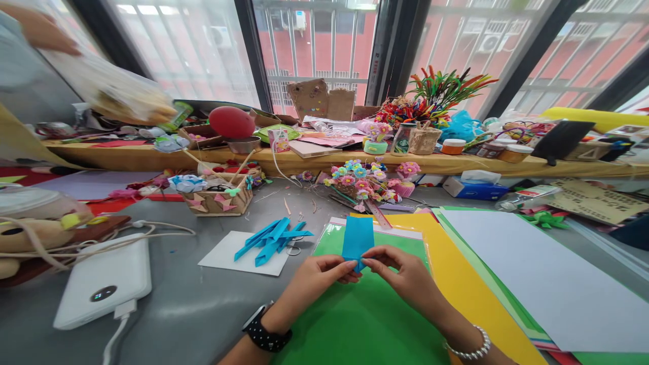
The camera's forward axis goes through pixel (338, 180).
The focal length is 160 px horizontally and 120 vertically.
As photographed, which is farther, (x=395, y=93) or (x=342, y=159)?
(x=395, y=93)

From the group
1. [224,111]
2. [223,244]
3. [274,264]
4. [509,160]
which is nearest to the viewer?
[274,264]

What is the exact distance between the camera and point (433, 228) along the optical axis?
36.6 cm

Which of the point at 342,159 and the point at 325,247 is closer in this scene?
the point at 325,247

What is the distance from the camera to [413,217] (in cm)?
40.2

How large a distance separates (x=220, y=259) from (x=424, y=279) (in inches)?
12.63

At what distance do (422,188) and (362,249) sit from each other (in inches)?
17.77

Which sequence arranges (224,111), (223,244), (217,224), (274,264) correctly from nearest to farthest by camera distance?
(274,264) < (223,244) < (217,224) < (224,111)

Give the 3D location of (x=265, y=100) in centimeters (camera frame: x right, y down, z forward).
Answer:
(-42.5, -61.7, 93.8)

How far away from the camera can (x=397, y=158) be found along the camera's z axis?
1.691ft

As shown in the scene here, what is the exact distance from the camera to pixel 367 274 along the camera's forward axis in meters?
0.27

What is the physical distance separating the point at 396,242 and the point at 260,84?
46.29 inches

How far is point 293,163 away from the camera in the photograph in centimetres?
52.5

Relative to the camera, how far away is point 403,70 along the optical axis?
82.9 cm

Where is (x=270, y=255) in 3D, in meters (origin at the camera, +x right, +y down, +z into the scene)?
(-0.122, 0.180, 0.290)

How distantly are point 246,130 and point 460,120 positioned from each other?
29.32 inches

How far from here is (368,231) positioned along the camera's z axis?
264 millimetres

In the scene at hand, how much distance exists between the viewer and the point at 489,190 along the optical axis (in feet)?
1.67

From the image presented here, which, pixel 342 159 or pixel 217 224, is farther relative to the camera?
pixel 342 159

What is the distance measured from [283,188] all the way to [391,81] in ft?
3.07

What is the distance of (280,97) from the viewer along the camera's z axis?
1.01 metres

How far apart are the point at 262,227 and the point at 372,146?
41.3cm

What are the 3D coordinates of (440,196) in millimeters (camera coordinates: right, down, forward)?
(343, 72, 538)
